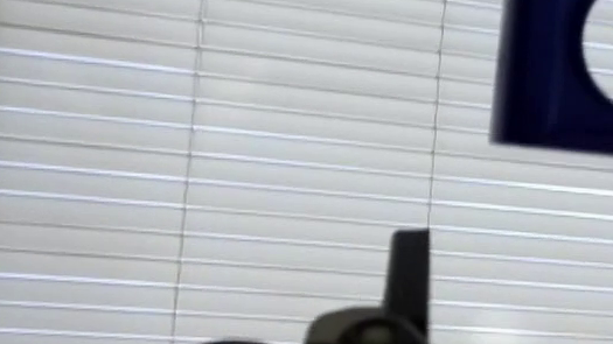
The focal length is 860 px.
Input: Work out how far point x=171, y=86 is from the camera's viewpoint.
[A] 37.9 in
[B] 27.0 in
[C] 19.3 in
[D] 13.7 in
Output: [B]
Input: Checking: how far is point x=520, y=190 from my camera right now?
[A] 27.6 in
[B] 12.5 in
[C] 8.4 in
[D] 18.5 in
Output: [A]
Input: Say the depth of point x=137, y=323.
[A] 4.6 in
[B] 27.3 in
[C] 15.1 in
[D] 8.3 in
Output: [B]
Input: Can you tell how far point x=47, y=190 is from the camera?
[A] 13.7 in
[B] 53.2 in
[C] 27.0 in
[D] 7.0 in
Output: [C]
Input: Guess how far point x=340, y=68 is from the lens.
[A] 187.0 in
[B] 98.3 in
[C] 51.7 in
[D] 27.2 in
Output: [D]
